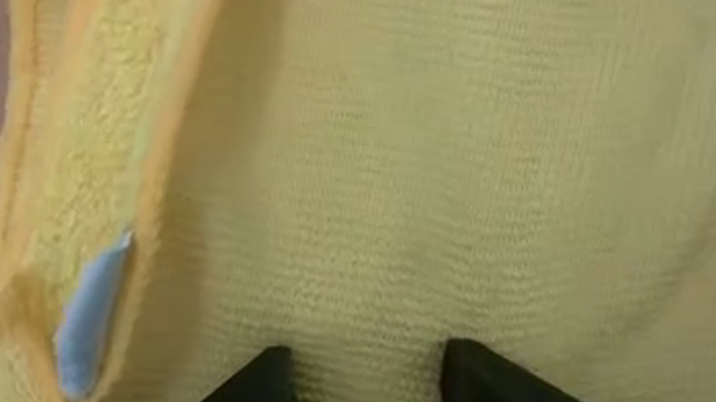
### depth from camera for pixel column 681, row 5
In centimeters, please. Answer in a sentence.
The distance from the camera to pixel column 681, row 5 is 11.0cm.

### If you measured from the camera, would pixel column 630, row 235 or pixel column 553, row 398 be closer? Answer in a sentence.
Out of pixel column 630, row 235 and pixel column 553, row 398, closest to the camera is pixel column 553, row 398.

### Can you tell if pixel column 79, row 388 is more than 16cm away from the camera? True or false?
false

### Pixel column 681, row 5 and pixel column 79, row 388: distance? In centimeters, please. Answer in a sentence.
The distance separating pixel column 681, row 5 and pixel column 79, row 388 is roughly 11.2cm.

